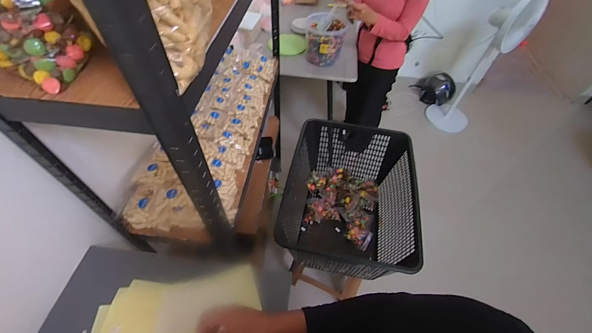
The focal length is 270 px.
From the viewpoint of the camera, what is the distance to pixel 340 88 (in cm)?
217.7

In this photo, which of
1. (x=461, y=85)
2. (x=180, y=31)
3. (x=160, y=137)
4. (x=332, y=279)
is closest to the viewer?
(x=180, y=31)

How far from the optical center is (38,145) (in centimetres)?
46.9

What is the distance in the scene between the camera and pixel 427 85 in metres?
2.050

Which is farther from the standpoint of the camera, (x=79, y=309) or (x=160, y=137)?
(x=79, y=309)

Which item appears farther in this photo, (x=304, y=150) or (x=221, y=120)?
(x=304, y=150)

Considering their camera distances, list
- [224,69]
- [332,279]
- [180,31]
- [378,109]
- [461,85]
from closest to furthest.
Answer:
1. [180,31]
2. [224,69]
3. [332,279]
4. [378,109]
5. [461,85]

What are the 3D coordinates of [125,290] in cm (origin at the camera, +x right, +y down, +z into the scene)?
(-36.5, 26.6, 57.7)

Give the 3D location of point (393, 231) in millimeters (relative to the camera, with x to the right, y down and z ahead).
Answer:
(341, 227, 937)

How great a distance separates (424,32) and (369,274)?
1.653 m

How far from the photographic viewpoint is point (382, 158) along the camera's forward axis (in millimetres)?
1087

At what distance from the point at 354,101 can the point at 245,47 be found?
27.61 inches

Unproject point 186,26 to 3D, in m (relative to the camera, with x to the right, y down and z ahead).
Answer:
(-0.138, -0.175, 0.338)

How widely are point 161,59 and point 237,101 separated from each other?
625 millimetres

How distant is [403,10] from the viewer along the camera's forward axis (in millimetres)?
1155

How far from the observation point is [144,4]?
27.0cm

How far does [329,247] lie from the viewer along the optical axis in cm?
102.9

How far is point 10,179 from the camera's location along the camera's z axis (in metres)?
0.467

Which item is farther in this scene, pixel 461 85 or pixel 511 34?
pixel 461 85

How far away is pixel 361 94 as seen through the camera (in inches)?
60.60

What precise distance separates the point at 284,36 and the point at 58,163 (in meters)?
1.158

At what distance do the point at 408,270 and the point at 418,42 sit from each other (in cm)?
183.8

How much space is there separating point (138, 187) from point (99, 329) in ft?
1.100
